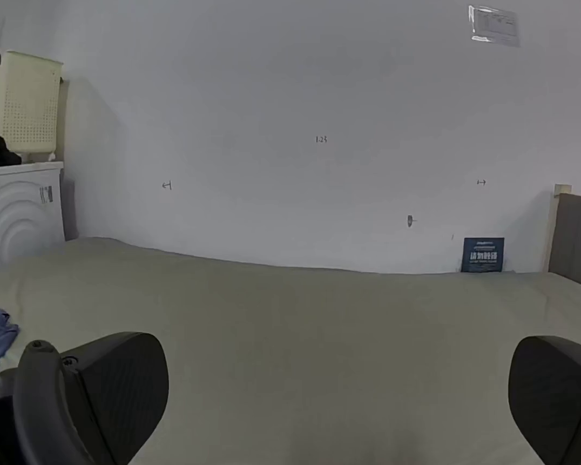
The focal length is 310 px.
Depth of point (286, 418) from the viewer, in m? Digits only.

0.434

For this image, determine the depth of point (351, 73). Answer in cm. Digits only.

98.4

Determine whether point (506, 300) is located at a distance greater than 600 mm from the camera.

Yes.

